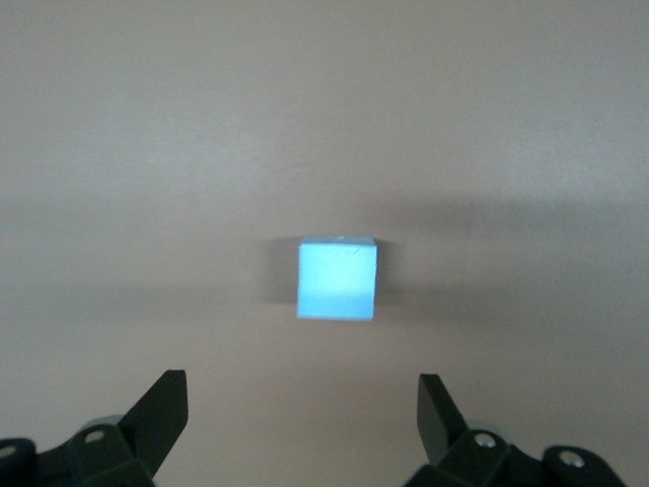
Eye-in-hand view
Cam view up-or-down from the tool axis for the light blue block = up
TCP to the light blue block along tool axis (centimeters) = 15
the light blue block side relative to gripper (left/right) = right
